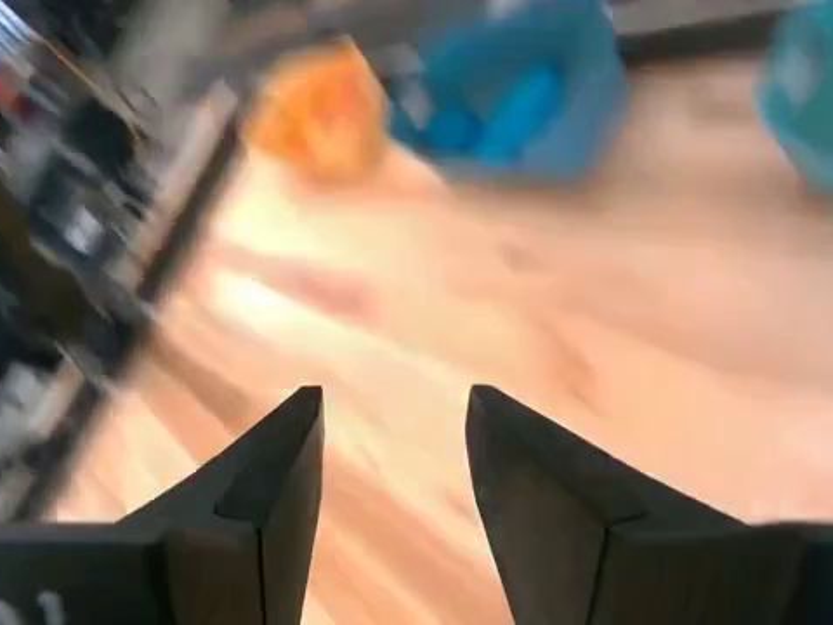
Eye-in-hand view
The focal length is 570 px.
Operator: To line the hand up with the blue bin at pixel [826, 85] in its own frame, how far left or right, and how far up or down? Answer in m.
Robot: To center the blue bin at pixel [826, 85] on the tool axis, the gripper moves 0.211 metres to the right and 0.065 metres up.
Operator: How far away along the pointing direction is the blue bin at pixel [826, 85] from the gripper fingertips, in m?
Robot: The blue bin at pixel [826, 85] is 0.183 metres ahead.
